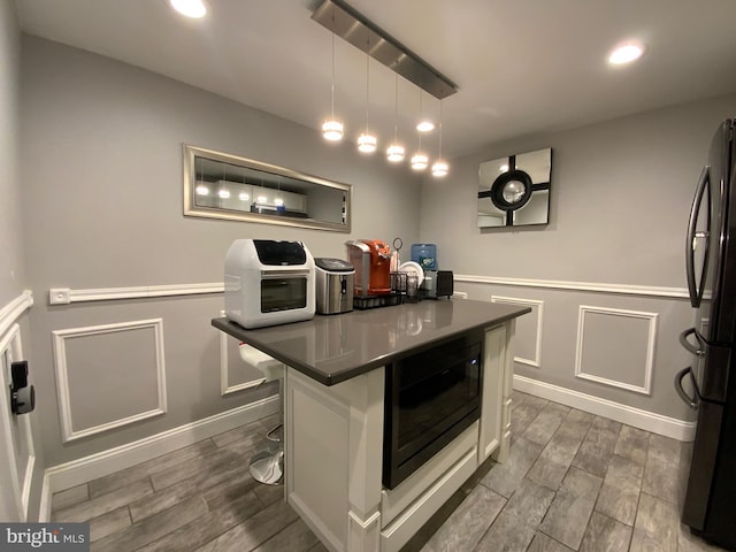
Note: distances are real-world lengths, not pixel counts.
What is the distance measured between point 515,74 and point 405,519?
7.88ft

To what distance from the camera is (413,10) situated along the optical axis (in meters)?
1.30

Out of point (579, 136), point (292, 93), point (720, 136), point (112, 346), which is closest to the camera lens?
point (720, 136)

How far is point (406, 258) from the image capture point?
11.9 ft

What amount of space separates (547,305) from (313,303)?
229cm

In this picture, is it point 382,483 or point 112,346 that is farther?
point 112,346

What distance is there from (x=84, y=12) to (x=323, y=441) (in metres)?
2.19

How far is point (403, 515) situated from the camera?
1178 millimetres

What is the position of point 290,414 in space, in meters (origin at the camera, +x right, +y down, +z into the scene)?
(-0.36, 0.64, 1.35)

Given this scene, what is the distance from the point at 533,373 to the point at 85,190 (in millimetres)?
3604

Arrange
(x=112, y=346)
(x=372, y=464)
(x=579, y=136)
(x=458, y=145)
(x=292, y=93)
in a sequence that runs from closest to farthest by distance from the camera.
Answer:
(x=372, y=464), (x=112, y=346), (x=292, y=93), (x=579, y=136), (x=458, y=145)

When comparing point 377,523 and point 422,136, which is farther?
point 422,136

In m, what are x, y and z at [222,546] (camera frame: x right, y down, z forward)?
(-0.64, 1.19, 1.29)

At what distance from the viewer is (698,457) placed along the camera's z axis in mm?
1340

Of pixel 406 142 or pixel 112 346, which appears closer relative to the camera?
pixel 112 346

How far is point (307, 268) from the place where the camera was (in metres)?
1.38

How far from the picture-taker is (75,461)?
5.30 ft

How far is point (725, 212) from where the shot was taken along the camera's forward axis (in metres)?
1.23

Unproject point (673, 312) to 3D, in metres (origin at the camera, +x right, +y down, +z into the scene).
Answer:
(2.20, 0.26, 2.10)

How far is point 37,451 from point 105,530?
510mm

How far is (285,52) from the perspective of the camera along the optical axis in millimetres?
1605

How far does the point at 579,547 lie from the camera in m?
1.30

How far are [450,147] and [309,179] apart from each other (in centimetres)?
152
